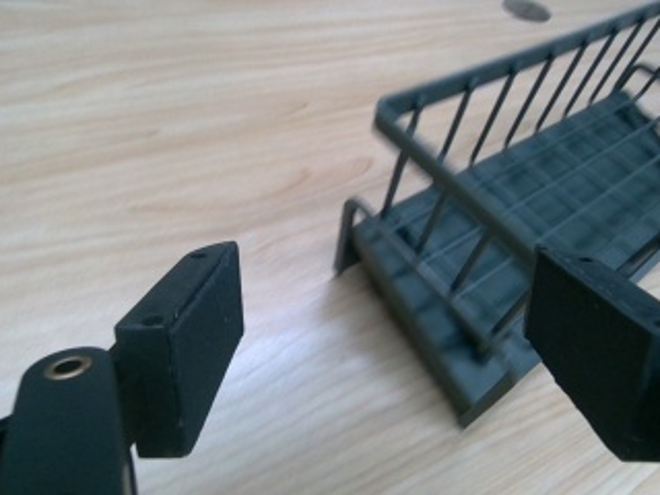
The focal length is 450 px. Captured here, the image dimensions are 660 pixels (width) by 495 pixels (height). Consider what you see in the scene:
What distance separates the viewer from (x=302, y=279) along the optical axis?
0.223 metres

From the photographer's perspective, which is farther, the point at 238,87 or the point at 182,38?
the point at 182,38

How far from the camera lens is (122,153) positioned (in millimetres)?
257

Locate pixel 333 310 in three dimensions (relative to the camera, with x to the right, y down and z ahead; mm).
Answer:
(2, 30, 215)

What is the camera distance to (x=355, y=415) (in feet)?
0.614

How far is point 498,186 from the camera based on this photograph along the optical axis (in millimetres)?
240

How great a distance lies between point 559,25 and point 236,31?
0.310 m

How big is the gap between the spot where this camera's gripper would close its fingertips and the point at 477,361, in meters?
0.095

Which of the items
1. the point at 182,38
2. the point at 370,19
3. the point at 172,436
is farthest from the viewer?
the point at 370,19

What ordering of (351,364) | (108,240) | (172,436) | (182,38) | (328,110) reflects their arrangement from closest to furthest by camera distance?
(172,436) < (351,364) < (108,240) < (328,110) < (182,38)

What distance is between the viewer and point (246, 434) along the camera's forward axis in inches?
7.00

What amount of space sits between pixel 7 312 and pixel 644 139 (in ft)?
1.244

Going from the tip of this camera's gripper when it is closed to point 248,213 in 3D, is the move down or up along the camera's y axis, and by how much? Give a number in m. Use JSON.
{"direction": "up", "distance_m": 0.025}

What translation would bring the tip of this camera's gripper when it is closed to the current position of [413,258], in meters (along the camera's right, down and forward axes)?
(0.022, -0.002, 0.077)

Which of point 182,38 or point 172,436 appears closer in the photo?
point 172,436

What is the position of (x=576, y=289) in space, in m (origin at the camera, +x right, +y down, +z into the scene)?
(0.043, 0.007, 0.077)

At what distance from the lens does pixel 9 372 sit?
0.180m

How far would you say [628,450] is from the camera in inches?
2.62

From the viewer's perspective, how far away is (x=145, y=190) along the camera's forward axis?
0.798ft

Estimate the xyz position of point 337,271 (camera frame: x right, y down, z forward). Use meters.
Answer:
(0.004, 0.012, 0.226)

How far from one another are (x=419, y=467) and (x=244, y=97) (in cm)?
24.3

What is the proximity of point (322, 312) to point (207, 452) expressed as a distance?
0.077 metres

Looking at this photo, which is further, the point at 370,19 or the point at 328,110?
the point at 370,19

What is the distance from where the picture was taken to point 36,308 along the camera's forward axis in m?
0.197

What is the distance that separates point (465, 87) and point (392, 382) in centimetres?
13.4

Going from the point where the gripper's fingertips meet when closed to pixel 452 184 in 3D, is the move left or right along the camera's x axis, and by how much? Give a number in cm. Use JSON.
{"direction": "right", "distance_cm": 3.1}

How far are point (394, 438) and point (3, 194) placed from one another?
226mm
